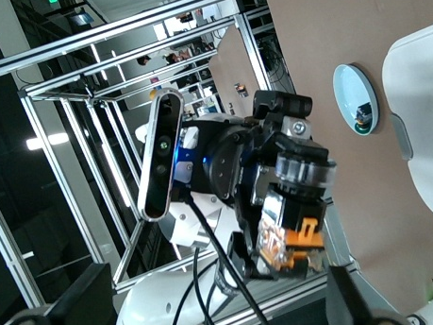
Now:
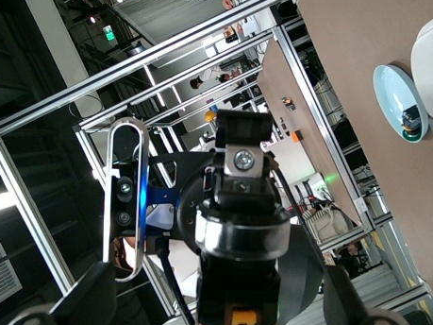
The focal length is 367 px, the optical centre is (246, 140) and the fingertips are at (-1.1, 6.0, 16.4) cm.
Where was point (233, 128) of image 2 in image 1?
[287, 105]
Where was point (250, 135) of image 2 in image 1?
[298, 111]
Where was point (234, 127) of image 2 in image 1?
[287, 104]
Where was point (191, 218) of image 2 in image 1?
[221, 171]
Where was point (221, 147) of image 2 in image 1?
[263, 119]
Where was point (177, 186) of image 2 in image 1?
[199, 148]
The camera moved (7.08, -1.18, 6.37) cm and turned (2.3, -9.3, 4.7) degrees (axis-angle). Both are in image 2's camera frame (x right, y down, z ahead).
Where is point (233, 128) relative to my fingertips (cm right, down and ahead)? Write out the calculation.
Same point in image 1: (287, 105)
Lens distortion: small
Corrected for the turn = (287, 105) rotated by (-2.3, 9.3, -4.7) degrees = (346, 113)
Parallax in x = 346 - 233 = 113 px
Pixels from centre = 346 - 246 = 100 px
Depth = (focal length * move right - pixels from centre * move ahead) / parallax = (367 * 7.08 - 100 * 6.37) / 113 = (2598.36 - 637) / 113 = 1961.36 / 113 = 17.4 cm
Right of the camera = (x - centre x) * depth / focal length = (233 - 246) * 17.4 / 367 = -0.6 cm
Down from the camera = (y - centre y) * depth / focal length = (128 - 140) * 17.4 / 367 = -0.6 cm
From the fingertips = (right, down, depth) - fingertips = (-0.6, -0.6, 17.4) - (-1.1, 6.0, 16.4) = (0.5, -6.6, 1.0) cm
If I closed now, would that point be between the fingertips? no
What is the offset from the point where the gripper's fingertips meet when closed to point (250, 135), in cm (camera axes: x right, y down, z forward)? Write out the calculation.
Same point in image 1: (298, 111)
Lens distortion: small
Corrected for the turn = (298, 111) rotated by (-2.3, 9.3, -4.7) degrees = (358, 118)
Parallax in x = 358 - 250 = 108 px
Pixels from centre = 358 - 246 = 112 px
Depth = (focal length * move right - pixels from centre * move ahead) / parallax = (367 * 7.08 - 112 * 6.37) / 108 = (2598.36 - 713.44) / 108 = 1884.92 / 108 = 17.5 cm
Right of the camera = (x - centre x) * depth / focal length = (250 - 246) * 17.5 / 367 = 0.2 cm
Down from the camera = (y - centre y) * depth / focal length = (135 - 140) * 17.5 / 367 = -0.2 cm
From the fingertips = (right, down, depth) - fingertips = (0.2, -0.2, 17.5) - (-1.1, 6.0, 16.4) = (1.3, -6.2, 1.1) cm
If I closed now, would that point be between the fingertips? no
